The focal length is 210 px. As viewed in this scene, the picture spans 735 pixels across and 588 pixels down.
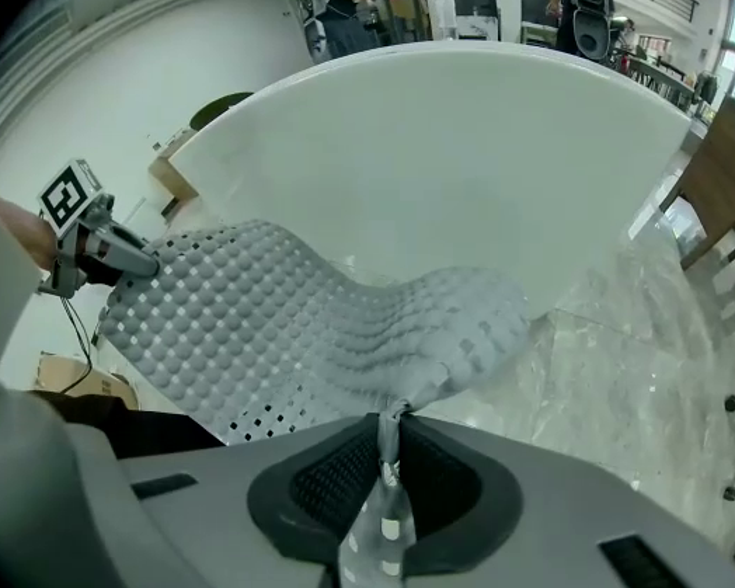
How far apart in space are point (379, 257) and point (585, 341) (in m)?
0.691

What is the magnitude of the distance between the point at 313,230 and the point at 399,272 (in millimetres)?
306

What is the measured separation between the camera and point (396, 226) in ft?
1.633

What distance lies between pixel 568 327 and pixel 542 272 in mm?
279

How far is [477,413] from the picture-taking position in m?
0.453

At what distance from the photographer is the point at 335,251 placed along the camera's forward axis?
0.730m

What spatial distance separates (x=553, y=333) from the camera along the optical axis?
0.478 m

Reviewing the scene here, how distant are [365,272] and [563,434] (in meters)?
0.794

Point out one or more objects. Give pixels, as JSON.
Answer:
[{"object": "mat", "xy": [303, 323]}]

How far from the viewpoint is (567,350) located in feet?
1.456

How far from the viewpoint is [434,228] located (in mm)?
443

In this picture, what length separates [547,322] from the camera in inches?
19.53

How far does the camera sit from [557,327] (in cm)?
48.0

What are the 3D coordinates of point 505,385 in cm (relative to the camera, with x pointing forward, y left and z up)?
(46.3, -36.6, -24.0)

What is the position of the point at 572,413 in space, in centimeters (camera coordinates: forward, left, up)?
(36.6, -55.2, -31.6)
